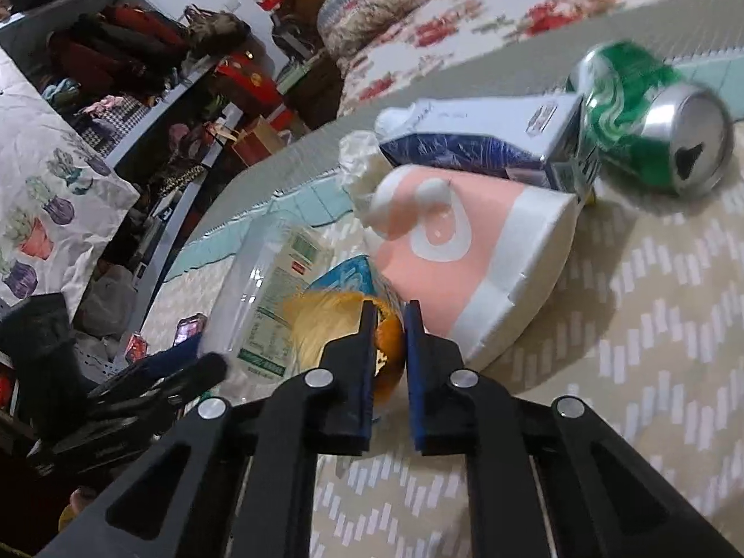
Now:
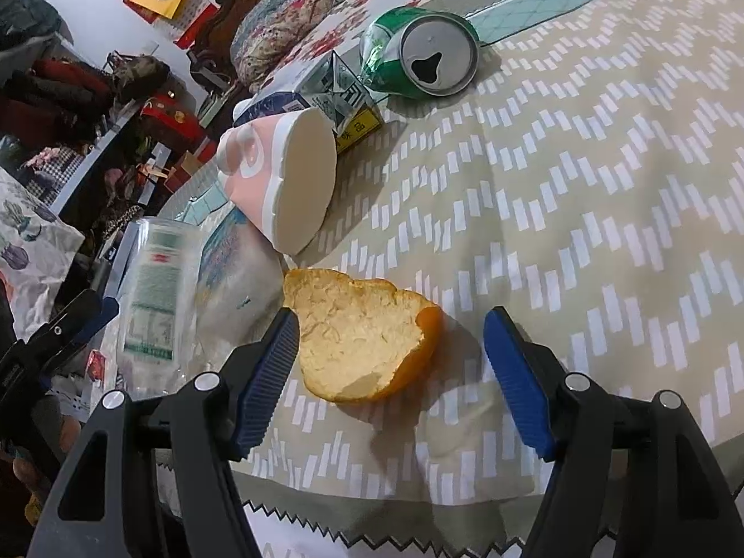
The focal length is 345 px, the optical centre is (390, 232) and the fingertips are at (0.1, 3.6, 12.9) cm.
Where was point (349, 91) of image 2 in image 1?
[587, 160]
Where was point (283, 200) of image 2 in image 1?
[502, 330]
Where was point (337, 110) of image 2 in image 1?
[574, 186]
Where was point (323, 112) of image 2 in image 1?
[568, 194]
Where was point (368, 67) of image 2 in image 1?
[597, 126]
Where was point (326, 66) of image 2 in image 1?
[573, 124]
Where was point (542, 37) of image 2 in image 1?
out of view
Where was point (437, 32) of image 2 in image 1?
[706, 115]
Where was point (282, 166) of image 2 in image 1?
[520, 285]
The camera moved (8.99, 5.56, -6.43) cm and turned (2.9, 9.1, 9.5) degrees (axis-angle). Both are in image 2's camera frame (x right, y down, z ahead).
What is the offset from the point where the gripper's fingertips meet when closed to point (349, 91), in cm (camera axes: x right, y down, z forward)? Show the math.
Match in image 1: (587, 160)
Lens distortion: too large to triangulate
Depth ≈ 21.6 cm
Right of the camera ≈ -2.8 cm
Down from the camera ≈ -9.4 cm
Offset = (right, down, depth) − fingertips = (-2.8, -9.4, 21.6) − (0.1, 3.6, 12.9) = (-2.9, -13.0, 8.7) cm
Is that point where the fingertips would close? no
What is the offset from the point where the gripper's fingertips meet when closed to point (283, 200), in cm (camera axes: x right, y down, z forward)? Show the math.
Match in image 1: (502, 330)
Lens distortion: small
With the camera's turn undone = (502, 330) rotated by (-2.9, -9.1, -9.5) degrees = (461, 330)
Parallax in x = 461 − 283 = 178 px
Pixels from centre = 461 − 390 = 71 px
Depth = (focal length × move right − pixels from centre × move ahead) / parallax = (345 × 8.99 − 71 × (-6.43)) / 178 = (3101.55 − (-456.53)) / 178 = 3558.08 / 178 = 20.0 cm
Right of the camera ≈ -6.4 cm
Down from the camera ≈ -1.9 cm
Offset = (right, down, depth) − fingertips = (-6.4, -1.9, 20.0) − (0.1, 3.6, 12.9) = (-6.5, -5.5, 7.1) cm
Is that point where the fingertips would close? no
